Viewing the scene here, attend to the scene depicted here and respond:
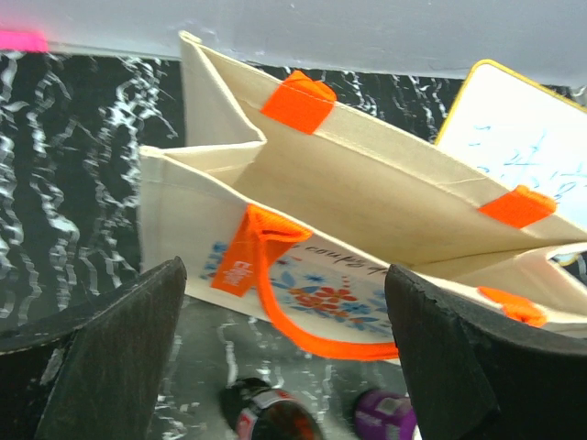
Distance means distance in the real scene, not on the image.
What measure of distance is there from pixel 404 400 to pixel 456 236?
0.190m

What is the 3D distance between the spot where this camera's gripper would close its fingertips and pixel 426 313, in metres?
0.064

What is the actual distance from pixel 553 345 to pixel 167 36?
1.796 feet

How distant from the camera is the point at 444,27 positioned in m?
0.543

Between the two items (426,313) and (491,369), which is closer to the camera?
(491,369)

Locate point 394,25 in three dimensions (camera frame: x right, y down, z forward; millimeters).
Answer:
(158, -290, 523)

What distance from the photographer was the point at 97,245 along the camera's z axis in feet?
1.333

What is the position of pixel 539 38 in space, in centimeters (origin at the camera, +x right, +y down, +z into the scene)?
(42.8, -31.1, 60.2)

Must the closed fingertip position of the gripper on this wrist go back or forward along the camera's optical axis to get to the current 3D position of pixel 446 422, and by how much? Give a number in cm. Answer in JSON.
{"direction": "back", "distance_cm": 6.1}

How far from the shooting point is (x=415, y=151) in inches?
9.80

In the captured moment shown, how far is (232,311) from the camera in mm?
427

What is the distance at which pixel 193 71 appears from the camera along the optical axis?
0.755ft

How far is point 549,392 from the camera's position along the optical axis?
0.054m

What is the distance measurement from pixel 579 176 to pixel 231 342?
0.543 meters

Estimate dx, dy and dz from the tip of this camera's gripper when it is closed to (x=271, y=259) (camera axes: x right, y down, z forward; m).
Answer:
(-0.010, 0.009, 0.124)

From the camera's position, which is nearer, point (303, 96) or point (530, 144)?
point (303, 96)

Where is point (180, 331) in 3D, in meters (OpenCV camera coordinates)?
(-0.121, 0.123, 0.405)

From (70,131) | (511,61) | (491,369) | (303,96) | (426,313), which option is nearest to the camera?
(491,369)

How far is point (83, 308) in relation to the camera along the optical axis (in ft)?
0.299

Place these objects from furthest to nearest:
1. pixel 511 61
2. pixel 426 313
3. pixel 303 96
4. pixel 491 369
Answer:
pixel 511 61, pixel 303 96, pixel 426 313, pixel 491 369

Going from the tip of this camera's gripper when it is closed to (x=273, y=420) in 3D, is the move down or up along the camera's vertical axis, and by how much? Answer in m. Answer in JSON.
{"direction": "down", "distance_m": 0.129}

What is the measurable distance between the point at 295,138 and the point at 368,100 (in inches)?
14.65

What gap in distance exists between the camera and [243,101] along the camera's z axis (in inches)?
9.33

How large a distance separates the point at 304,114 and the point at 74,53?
398 millimetres

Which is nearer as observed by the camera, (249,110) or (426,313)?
(426,313)

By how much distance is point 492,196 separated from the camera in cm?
26.1

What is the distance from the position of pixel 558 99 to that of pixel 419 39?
0.703 feet
